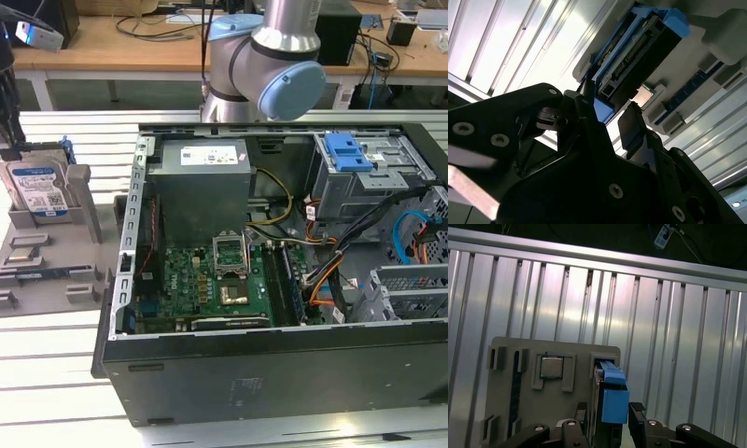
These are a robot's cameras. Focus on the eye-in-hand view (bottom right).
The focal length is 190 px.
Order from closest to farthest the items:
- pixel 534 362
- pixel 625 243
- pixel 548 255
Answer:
pixel 534 362 → pixel 548 255 → pixel 625 243

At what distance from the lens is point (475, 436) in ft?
0.97

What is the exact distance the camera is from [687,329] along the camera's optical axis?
1.031 feet

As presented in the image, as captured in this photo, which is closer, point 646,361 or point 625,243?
point 646,361

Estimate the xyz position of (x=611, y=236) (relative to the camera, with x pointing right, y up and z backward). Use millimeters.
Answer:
(91, 647, -1155)

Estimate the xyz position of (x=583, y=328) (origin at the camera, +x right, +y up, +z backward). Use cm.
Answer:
(-2.2, 1.7, -30.9)

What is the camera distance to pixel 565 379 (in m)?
0.29

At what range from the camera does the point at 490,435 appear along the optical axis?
0.27 metres

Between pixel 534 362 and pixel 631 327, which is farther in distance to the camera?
pixel 631 327

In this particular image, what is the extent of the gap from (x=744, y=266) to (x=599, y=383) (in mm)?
1490

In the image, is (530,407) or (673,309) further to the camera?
(673,309)

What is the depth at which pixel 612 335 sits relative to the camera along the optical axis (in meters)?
0.31

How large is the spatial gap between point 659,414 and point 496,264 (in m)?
0.37

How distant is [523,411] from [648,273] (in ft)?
1.00

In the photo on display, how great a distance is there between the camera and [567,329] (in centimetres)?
30.7

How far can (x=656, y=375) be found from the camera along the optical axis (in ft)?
1.02

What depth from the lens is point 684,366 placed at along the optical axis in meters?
0.31

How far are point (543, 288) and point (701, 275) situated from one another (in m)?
0.28

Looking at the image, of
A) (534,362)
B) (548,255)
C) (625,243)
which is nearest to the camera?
(534,362)

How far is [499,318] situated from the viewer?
305 mm

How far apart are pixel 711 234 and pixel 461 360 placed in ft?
4.86

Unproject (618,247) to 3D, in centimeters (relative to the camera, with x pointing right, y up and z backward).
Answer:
(13.8, 57.3, -115.5)

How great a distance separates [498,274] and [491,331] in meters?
0.10
